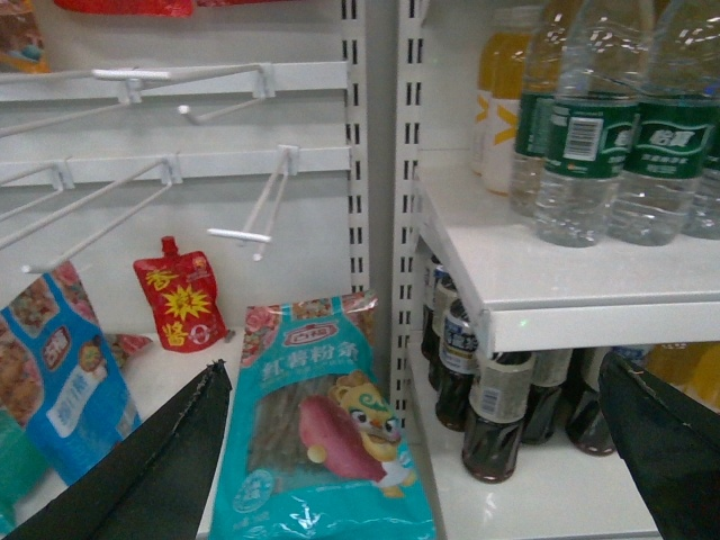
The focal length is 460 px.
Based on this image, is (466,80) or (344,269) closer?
(466,80)

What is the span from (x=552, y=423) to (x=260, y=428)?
35.6cm

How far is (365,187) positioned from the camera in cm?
64.1

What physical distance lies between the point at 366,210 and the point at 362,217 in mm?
12

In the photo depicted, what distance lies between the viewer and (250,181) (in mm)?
608

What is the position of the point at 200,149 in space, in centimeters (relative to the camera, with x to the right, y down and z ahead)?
(-21.2, -17.0, 57.2)

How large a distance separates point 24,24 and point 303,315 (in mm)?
463

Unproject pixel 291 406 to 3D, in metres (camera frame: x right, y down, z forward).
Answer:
(-0.086, 0.139, 0.510)

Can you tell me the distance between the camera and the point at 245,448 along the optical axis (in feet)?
1.585

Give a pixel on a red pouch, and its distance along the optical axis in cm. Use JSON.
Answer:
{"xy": [181, 305], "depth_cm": 63.4}

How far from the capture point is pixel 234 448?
488 millimetres

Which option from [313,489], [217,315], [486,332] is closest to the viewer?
[486,332]

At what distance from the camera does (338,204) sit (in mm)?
643

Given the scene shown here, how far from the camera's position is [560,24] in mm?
368

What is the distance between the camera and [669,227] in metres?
0.383

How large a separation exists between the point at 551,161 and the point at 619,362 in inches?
12.41

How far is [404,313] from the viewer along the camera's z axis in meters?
0.746

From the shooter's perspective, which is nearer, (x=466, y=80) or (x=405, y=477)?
(x=405, y=477)
